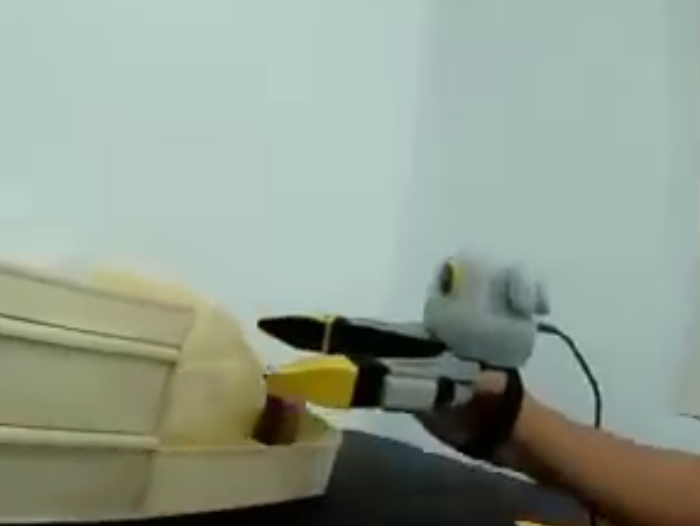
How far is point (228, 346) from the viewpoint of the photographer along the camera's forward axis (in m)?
0.545

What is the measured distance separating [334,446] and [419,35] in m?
0.819

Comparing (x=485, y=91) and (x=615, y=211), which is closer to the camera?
(x=615, y=211)

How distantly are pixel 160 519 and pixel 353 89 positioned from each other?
67.9 centimetres

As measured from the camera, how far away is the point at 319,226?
0.746m

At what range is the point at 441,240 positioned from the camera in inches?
35.06

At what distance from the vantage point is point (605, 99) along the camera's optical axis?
0.766 m

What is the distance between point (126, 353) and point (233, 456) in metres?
0.131

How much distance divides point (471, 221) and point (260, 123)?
40.6 cm

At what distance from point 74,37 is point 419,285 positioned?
660mm

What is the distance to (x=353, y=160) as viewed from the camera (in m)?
0.805

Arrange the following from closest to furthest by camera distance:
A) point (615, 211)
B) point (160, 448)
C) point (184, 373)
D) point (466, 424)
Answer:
1. point (160, 448)
2. point (466, 424)
3. point (184, 373)
4. point (615, 211)

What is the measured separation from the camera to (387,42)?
87.3cm

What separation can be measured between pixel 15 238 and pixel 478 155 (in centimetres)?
73.5

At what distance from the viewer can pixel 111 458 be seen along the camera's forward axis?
0.270m

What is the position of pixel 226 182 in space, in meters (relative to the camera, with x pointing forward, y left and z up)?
(0.597, 0.144, 0.097)

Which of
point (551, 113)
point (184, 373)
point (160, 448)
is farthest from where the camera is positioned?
point (551, 113)

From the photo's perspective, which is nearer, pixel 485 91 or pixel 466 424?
pixel 466 424

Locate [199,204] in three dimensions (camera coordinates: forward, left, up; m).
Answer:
(0.568, 0.168, 0.068)

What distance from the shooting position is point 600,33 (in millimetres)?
780

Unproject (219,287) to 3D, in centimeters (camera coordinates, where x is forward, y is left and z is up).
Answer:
(60.4, 15.6, -2.9)

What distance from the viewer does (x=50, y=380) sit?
236 mm

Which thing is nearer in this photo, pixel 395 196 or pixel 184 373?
pixel 184 373
